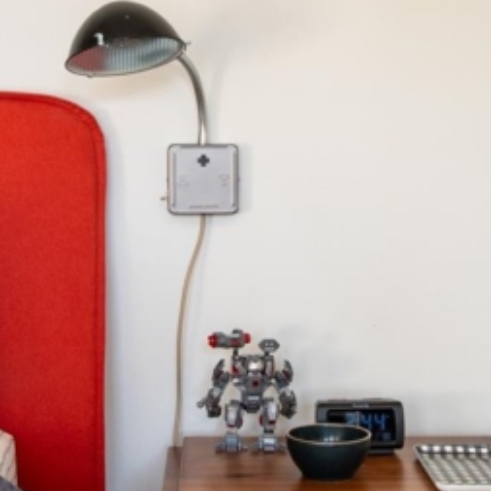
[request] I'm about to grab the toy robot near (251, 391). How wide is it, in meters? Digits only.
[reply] 0.13
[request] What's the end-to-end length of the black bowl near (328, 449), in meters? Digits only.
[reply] 0.11
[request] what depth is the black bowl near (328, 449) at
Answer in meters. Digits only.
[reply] 1.65
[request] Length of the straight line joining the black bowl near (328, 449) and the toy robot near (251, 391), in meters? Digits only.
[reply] 0.17
